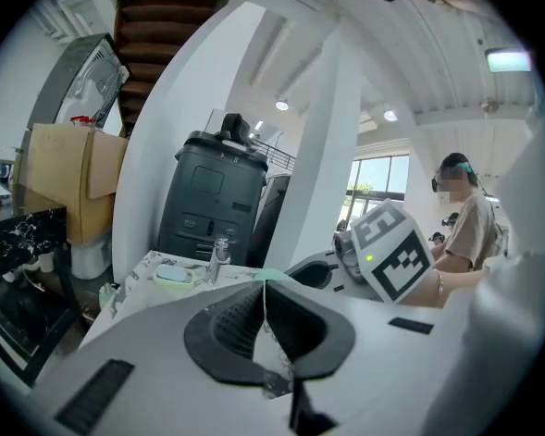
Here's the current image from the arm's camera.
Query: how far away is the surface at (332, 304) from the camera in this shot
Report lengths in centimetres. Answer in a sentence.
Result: Measured from the camera, the surface at (332, 304) is 6.8 cm away.
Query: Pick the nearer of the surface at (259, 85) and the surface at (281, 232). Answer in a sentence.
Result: Between the surface at (259, 85) and the surface at (281, 232), the one more in the foreground is the surface at (281, 232).
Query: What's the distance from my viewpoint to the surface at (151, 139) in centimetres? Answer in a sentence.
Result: Judging by eye, the surface at (151, 139) is 48.1 cm from the camera.
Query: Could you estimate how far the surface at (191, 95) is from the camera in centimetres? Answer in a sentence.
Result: The surface at (191, 95) is at a depth of 68.8 cm.
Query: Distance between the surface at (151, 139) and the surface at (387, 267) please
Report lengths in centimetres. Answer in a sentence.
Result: The Euclidean distance from the surface at (151, 139) to the surface at (387, 267) measures 88.8 cm.
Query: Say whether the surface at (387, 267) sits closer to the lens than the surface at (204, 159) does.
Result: Yes
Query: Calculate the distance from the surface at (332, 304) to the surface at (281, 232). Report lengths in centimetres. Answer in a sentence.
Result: The surface at (332, 304) and the surface at (281, 232) sit about 66.8 cm from each other.
